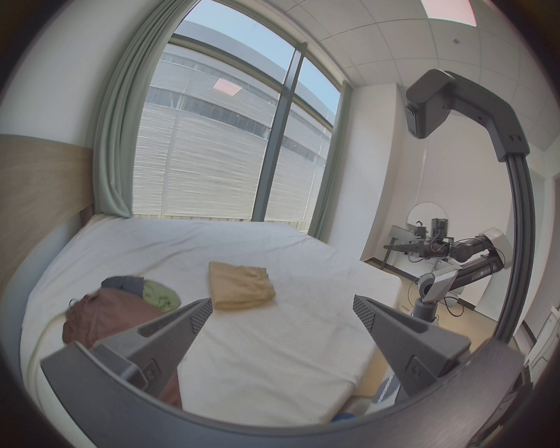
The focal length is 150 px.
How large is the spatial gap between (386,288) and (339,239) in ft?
4.56

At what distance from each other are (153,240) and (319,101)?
2.58 metres

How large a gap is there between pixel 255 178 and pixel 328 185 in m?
1.10

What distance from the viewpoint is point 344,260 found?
1109 mm

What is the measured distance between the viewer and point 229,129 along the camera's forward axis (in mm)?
1298

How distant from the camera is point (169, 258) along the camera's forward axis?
594 millimetres

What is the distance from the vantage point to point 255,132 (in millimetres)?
1493

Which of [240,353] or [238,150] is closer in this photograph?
[240,353]

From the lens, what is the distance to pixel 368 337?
16.50 inches

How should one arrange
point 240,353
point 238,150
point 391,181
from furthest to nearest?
point 391,181 > point 238,150 > point 240,353

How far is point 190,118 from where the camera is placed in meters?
1.03

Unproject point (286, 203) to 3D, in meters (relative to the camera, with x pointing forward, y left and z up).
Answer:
(2.008, -0.084, 0.280)

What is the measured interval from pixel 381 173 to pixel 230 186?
1.92 m

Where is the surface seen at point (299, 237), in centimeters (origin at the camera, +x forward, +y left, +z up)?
(148.5, -19.5, -13.1)

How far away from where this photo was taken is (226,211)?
156.5 centimetres

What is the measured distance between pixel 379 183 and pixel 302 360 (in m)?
2.15

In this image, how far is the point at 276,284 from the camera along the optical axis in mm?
652

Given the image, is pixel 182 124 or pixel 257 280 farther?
pixel 182 124

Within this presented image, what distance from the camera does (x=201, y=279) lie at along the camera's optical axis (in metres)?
0.55

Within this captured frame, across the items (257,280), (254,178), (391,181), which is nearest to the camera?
(257,280)

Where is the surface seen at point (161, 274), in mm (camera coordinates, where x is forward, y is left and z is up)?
(478, 464, -198)

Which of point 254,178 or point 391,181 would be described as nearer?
point 254,178

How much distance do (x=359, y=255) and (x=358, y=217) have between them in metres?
0.54
